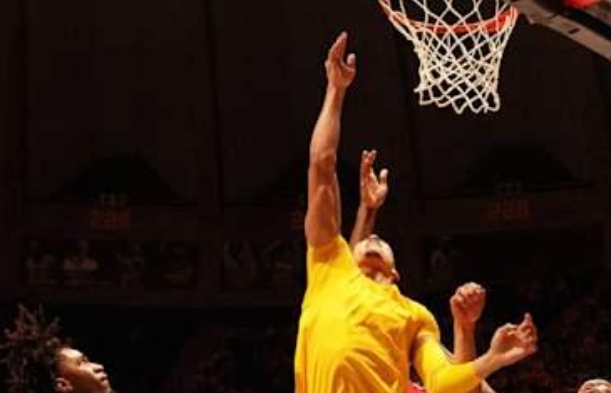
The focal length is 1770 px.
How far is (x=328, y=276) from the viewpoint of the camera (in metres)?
7.32

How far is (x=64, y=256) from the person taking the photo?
3009 cm

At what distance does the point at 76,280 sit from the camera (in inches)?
1183

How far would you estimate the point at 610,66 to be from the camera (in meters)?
27.6

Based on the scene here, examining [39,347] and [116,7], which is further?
[116,7]

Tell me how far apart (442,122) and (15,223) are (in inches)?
290

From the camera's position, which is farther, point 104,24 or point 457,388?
point 104,24

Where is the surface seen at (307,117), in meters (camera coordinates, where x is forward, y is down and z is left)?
(29.01, -1.28, -0.03)

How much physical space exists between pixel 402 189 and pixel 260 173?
7.92ft

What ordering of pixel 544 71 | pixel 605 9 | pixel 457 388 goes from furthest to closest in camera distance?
pixel 544 71
pixel 605 9
pixel 457 388

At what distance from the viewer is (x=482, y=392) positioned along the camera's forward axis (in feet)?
22.4

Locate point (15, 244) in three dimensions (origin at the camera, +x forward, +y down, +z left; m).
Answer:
(29.93, 0.82, 4.88)

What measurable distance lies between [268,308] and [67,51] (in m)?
5.53

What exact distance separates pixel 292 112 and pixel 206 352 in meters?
4.32

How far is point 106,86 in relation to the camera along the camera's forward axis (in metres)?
29.2

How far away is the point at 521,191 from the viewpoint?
2910 centimetres

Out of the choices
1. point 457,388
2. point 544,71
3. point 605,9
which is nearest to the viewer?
point 457,388

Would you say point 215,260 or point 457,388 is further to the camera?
point 215,260

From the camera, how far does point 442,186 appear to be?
29252 mm

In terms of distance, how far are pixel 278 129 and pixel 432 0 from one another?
12118 mm

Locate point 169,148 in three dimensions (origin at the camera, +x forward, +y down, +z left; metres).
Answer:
(29.70, -0.81, 2.26)

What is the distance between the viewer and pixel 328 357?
7054mm

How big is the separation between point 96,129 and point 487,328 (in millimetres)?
7307
